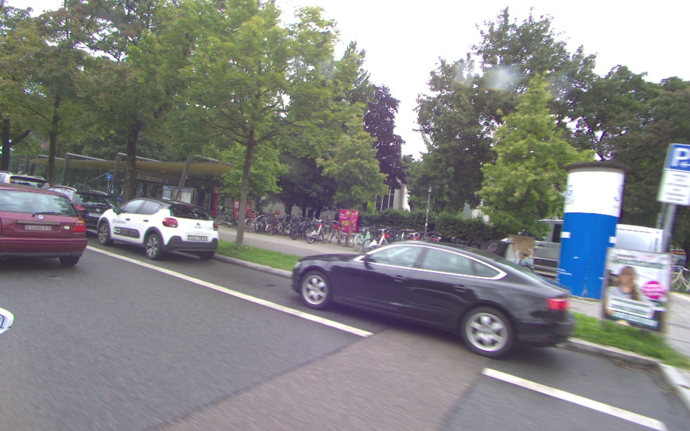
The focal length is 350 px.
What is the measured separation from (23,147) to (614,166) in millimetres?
35275

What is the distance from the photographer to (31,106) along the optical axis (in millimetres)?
17195

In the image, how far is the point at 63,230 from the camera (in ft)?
19.2

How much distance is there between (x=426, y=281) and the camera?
17.0 feet

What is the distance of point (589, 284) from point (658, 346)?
16.2 feet

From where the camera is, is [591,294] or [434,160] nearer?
[591,294]

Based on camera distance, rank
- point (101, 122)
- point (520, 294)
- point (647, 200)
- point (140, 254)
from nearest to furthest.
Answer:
1. point (520, 294)
2. point (140, 254)
3. point (101, 122)
4. point (647, 200)

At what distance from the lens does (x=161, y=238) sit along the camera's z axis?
8.62m

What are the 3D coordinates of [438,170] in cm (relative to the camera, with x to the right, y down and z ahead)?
(644, -372, 2490)

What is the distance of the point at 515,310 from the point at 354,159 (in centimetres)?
1248

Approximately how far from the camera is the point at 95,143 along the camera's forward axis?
43.2 meters

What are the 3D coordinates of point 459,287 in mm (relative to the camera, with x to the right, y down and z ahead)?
(1577, 833, 4963)

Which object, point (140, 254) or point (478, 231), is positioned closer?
point (140, 254)

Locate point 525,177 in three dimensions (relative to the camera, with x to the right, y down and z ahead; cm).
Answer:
(583, -149, 1154)

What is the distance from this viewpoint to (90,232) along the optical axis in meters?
6.24

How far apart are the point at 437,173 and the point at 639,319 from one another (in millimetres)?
19158

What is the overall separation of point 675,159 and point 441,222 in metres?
27.2

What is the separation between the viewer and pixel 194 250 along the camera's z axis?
29.7 feet

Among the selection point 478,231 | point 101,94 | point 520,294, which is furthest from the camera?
point 478,231

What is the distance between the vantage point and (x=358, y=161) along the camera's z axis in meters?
15.7

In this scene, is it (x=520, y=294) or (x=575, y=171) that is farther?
(x=575, y=171)

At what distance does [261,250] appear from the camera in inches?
461

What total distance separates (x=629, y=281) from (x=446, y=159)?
1576 centimetres
